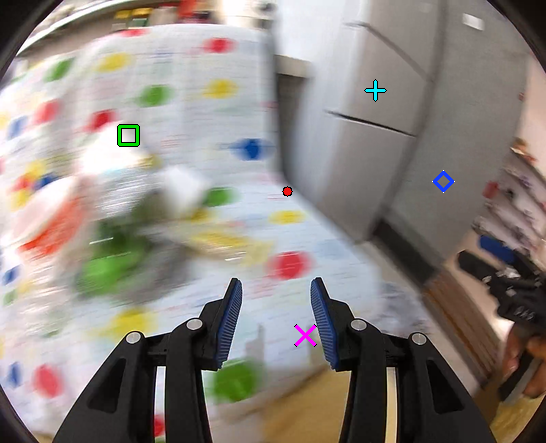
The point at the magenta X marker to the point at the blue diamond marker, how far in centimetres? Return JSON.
{"result_cm": 90.8}
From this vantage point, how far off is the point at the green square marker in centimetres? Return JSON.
{"result_cm": 26.4}
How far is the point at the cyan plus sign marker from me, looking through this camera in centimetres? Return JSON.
{"result_cm": 42.5}
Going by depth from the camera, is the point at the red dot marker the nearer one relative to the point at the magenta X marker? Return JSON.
{"result": false}
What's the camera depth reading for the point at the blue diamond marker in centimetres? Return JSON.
{"result_cm": 67.6}
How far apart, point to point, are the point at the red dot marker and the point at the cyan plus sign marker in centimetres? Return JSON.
{"result_cm": 39.4}
